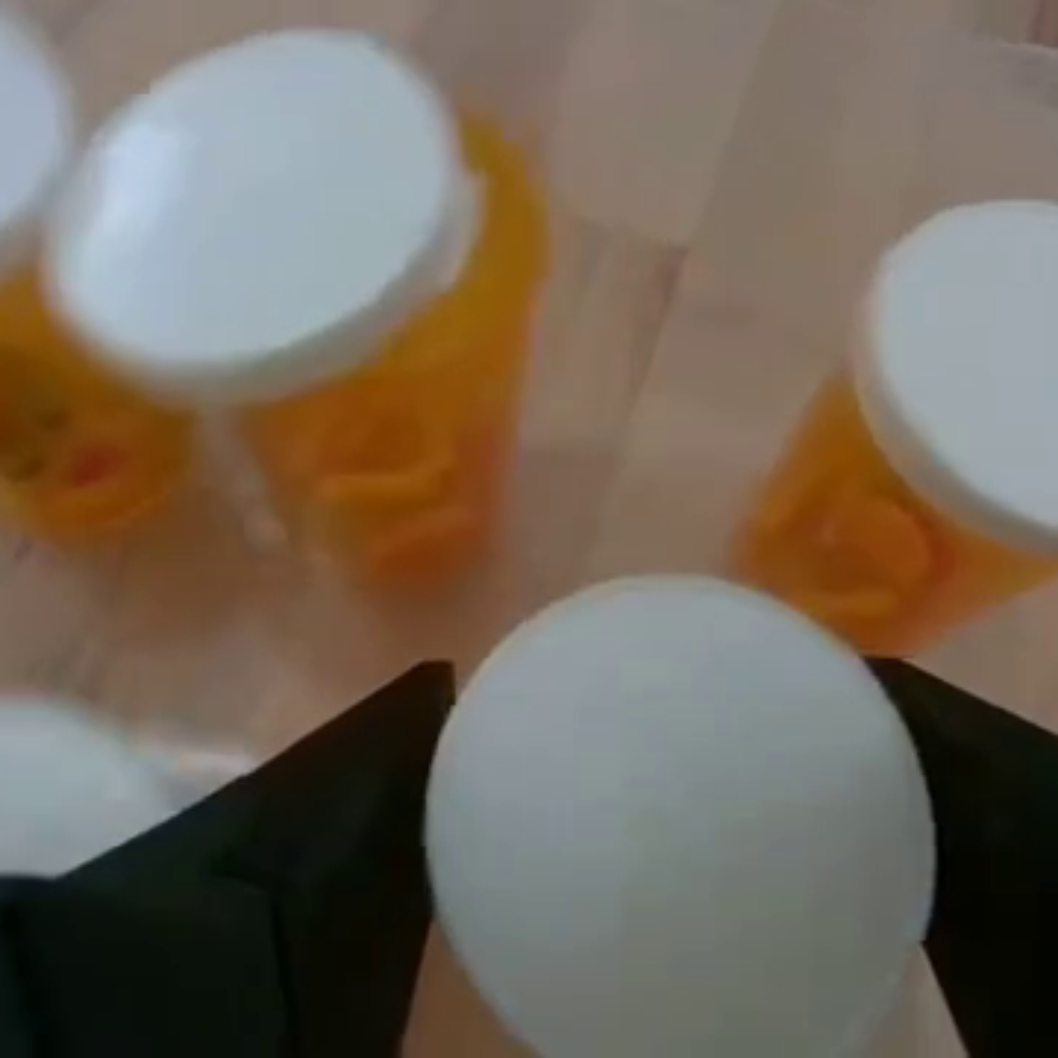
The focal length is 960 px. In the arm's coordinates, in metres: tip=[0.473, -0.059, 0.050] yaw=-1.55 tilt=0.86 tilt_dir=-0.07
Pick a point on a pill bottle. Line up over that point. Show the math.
Pill bottle: pixel (683, 853)
Where the gripper would land: (668, 705)
Error right in the image ≈ -0.003 m
Error up in the image ≈ -0.021 m
Image right, in the arm's axes = (cos(yaw), sin(yaw)) = (cos(-1.55), sin(-1.55)) = (0.021, -1.000)
Image up, in the arm's axes = (-sin(yaw), cos(yaw)) = (1.000, 0.021)
Move = error right × image right + error up × image up = -0.003 × (0.021, -1.000) + (-0.021) × (1.000, 0.021) = (-0.021, 0.003) m
Goal = tip + move = (0.473, -0.059) + (-0.021, 0.003) = (0.452, -0.056) m
Distance to move = √((-0.021)² + 0.003²) = 0.021 m
Lined up to begin with (within 0.02 m)? 0.021 ≥ 0.02, so no
